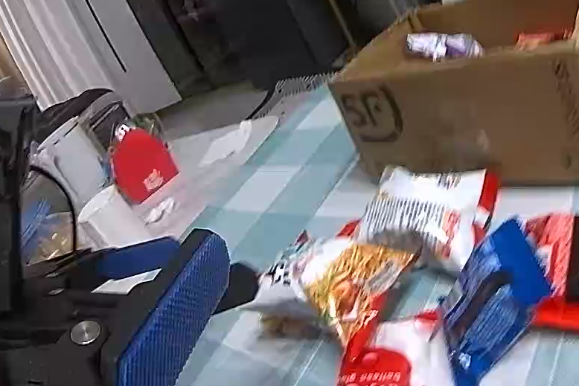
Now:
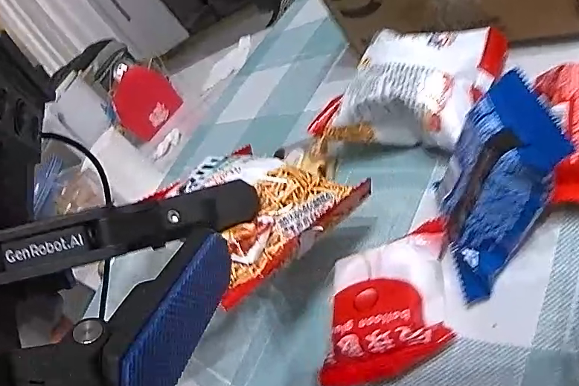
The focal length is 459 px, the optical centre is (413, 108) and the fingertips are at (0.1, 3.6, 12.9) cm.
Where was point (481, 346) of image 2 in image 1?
out of view
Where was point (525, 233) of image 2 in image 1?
[508, 346]
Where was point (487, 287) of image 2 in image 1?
[474, 384]
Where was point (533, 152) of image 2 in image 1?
[523, 288]
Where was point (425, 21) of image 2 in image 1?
[436, 157]
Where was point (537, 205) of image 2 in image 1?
[521, 327]
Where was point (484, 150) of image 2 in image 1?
[485, 283]
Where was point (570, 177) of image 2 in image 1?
[548, 306]
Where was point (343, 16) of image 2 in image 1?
[362, 140]
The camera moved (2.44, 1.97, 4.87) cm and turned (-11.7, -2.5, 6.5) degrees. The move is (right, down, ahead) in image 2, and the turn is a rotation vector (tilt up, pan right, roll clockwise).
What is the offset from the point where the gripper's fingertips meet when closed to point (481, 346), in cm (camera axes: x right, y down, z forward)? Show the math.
Match in image 1: out of view, so can't triangulate
Depth by eye ≈ 16.1 cm
Right of the camera ≈ 2.7 cm
Down from the camera ≈ 9.4 cm
Offset = (right, down, depth) - fingertips = (2.7, 9.4, 16.1) - (0.1, 3.6, 12.9) = (2.6, 5.8, 3.2) cm
If I closed now, would that point be between the fingertips? no
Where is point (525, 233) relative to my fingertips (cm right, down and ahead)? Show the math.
Match in image 1: (508, 346)
Lens distortion: too large to triangulate
Depth by eye ≈ 17.0 cm
Right of the camera ≈ 4.4 cm
Down from the camera ≈ 4.9 cm
Offset = (right, down, depth) - fingertips = (4.4, 4.9, 17.0) - (0.1, 3.6, 12.9) = (4.3, 1.3, 4.1) cm
If I closed now, would that point be between the fingertips? no
